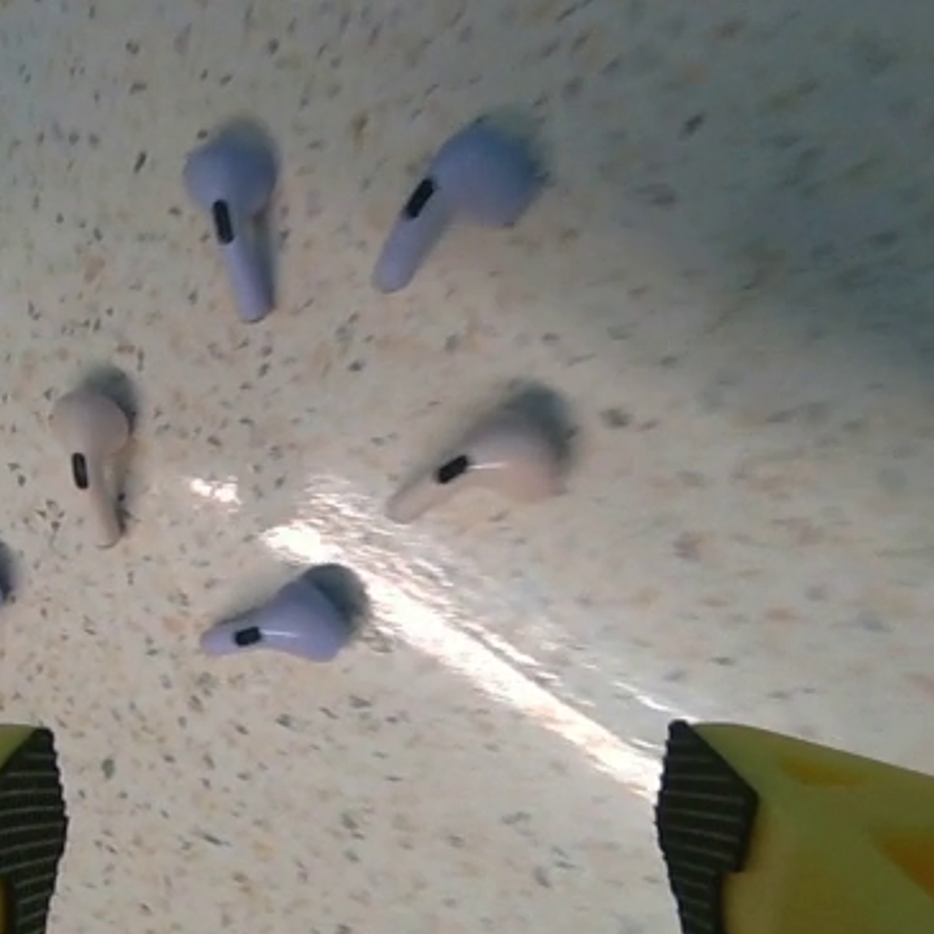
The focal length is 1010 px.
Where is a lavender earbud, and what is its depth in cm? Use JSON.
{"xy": [479, 180], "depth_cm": 16.2}
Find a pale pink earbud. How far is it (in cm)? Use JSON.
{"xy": [88, 423], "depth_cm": 20.1}
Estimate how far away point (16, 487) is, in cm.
22.3
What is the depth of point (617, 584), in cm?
17.1
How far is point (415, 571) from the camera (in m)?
0.19
